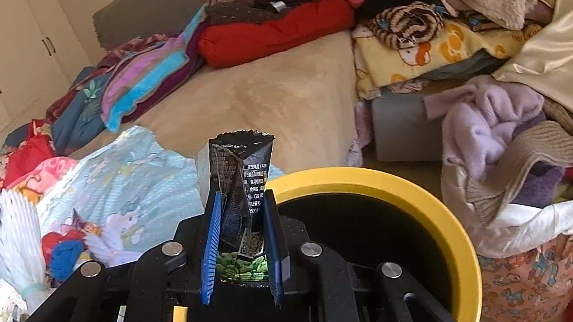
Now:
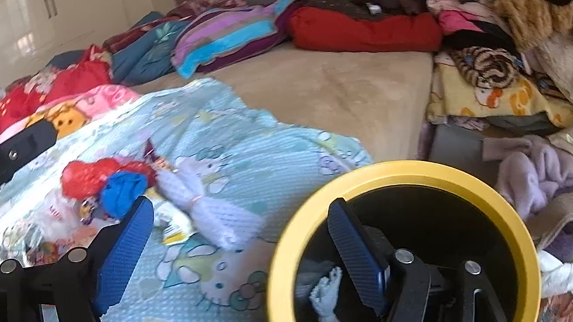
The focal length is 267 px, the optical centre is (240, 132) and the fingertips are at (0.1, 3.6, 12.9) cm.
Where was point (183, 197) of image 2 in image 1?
[104, 255]
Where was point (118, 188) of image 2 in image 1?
[59, 259]
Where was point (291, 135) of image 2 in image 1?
[190, 172]
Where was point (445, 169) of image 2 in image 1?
[349, 171]
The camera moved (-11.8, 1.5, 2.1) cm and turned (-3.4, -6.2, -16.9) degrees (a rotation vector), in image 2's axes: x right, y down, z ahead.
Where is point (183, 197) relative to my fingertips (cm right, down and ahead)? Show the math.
In image 1: (104, 255)
Lens distortion: too large to triangulate
Depth by eye ~ 29.7 cm
Right of the camera ~ -6.6 cm
Down from the camera ~ 7.5 cm
Offset = (right, down, depth) - fingertips = (-6.6, 7.5, 29.7) - (0.1, 3.6, 12.9) = (-6.7, 3.9, 16.8) cm
Between the fingers? no
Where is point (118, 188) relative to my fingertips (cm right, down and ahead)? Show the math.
In image 1: (59, 259)
Lens distortion: too large to triangulate
Depth by eye ~ 30.9 cm
Right of the camera ~ -15.5 cm
Down from the camera ~ 7.2 cm
Offset = (right, down, depth) - fingertips = (-15.5, 7.2, 30.9) - (0.1, 3.6, 12.9) = (-15.6, 3.6, 18.0) cm
Between the fingers? no
